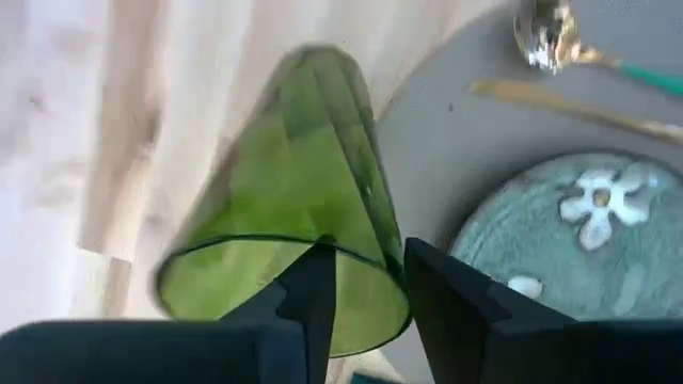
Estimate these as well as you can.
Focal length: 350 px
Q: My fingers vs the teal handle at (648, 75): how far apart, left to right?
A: right: 21cm
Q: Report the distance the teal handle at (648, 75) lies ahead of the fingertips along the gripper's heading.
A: 17cm
